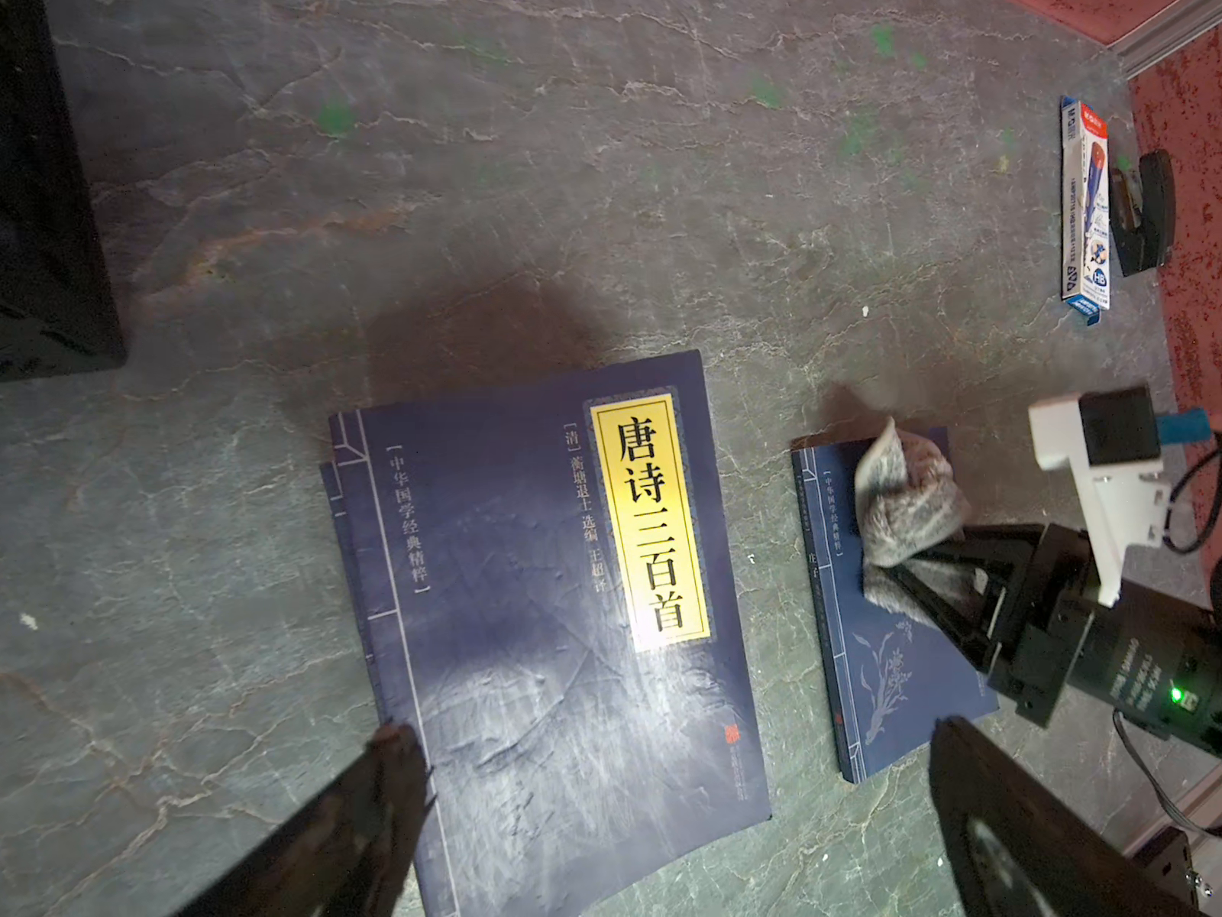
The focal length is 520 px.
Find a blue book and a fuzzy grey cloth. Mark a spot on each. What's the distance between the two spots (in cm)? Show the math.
Blue book: at (900, 679), depth ≈ 32.2 cm
Fuzzy grey cloth: at (910, 507), depth ≈ 28.8 cm
Difference across the image ≈ 10.4 cm
Depth difference = 32.2 − 28.8 = 3.4 cm
Distance = √(difference across the image² + depth difference²) = √(10.4² + 3.4²) = 10.9 cm
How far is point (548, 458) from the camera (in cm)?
18.9
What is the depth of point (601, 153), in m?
0.28
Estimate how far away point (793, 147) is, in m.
0.34
